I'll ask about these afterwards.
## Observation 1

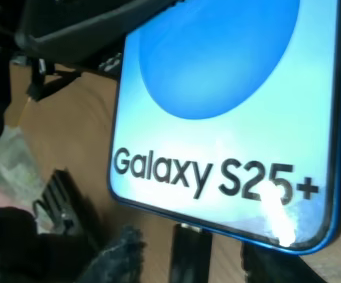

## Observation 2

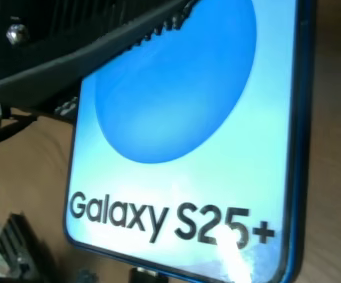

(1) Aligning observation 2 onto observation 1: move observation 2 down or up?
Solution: up
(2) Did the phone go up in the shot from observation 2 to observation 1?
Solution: yes
